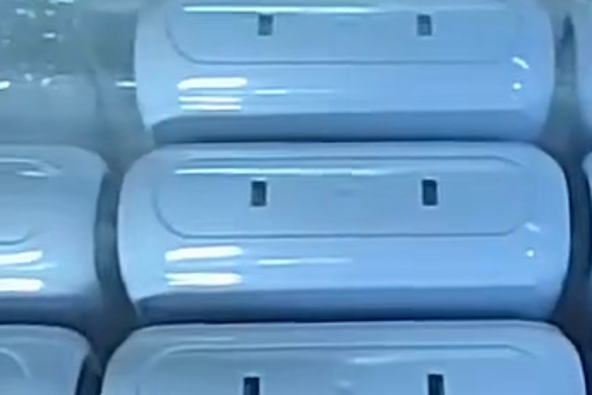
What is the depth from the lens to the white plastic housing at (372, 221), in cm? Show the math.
Edge pixels: (117, 232), (569, 232)
Actual size across the view ≈ 7.7 cm
Size in pixels = 569 − 117 = 452 px
Focal length ≈ 1130 px
Distance from the camera = focal length × actual size / size in pixels = 1130 × 7.7 / 452 = 19.2 cm
